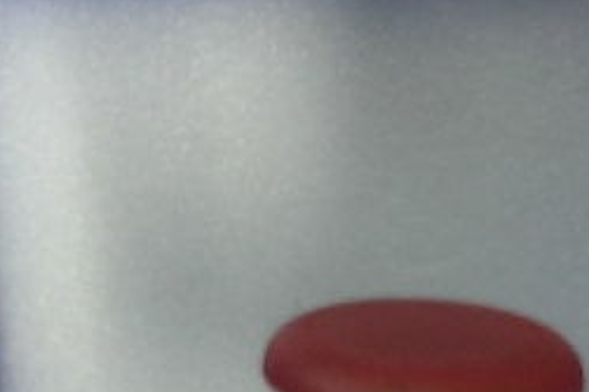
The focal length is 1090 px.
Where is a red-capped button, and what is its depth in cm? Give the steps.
Location: (407, 381)
Opposite edges: (271, 381), (583, 381)
Size in the image = 583 - 271 = 312 px
Actual size ~ 4.3 cm
Distance = focal length * actual size / size in the image = 1090 * 4.3 / 312 = 15.0 cm
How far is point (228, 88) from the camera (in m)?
0.202
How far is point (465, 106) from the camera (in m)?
0.201
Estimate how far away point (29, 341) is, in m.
0.207
